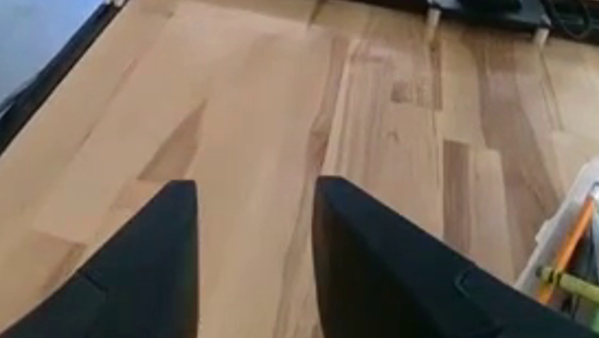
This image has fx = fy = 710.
Query: From where this photo was taken, how far away is pixel [374, 27]? Answer in a sentence.
Result: Pixel [374, 27] is at a depth of 29 inches.
Query: Let me know the depth of pixel [229, 139]. Answer in a sentence.
Result: From the lens, pixel [229, 139] is about 22 inches away.
Query: Is it the case that pixel [139, 16] lies farther from the camera than pixel [189, 297]? (Y/N)
Result: Y
Query: I wonder if pixel [174, 159] is further away from the camera than pixel [279, 286]. (Y/N)
Result: Y
